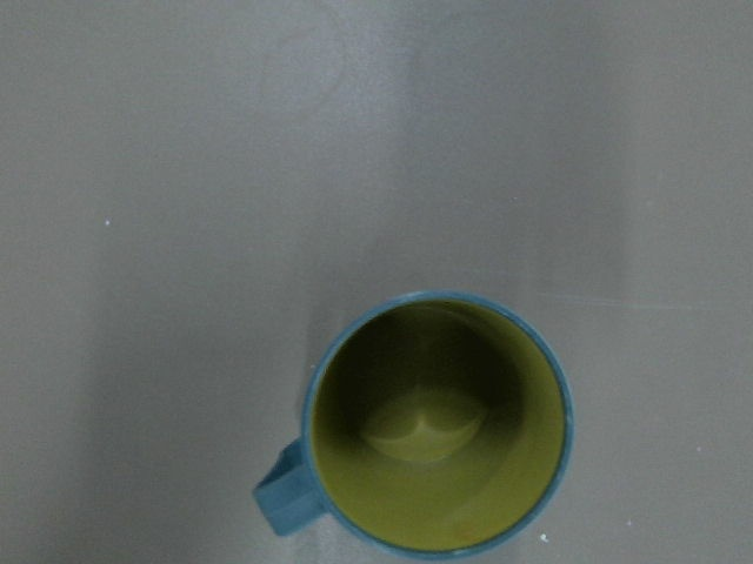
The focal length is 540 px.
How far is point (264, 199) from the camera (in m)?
0.267
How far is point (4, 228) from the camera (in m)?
0.265
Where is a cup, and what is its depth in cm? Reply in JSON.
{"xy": [432, 447], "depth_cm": 26.0}
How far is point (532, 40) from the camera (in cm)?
27.2
